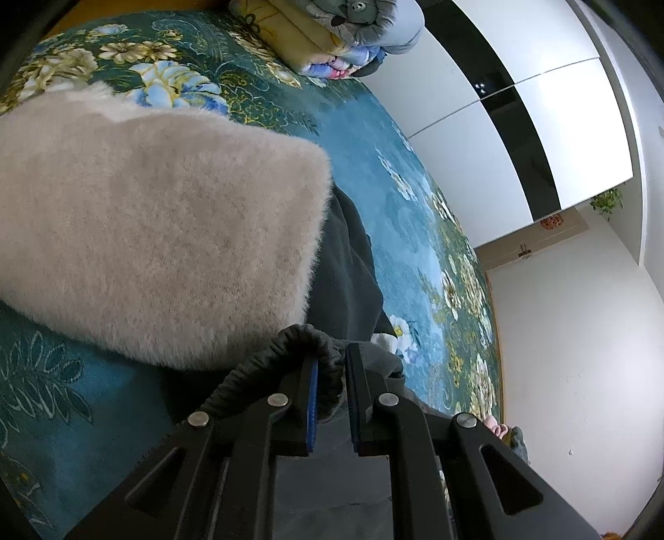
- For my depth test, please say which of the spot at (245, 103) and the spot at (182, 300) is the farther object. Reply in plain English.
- The spot at (245, 103) is the farther one.
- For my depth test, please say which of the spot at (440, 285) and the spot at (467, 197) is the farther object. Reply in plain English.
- The spot at (467, 197) is the farther one.
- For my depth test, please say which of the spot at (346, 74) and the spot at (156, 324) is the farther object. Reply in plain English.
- The spot at (346, 74) is the farther one.
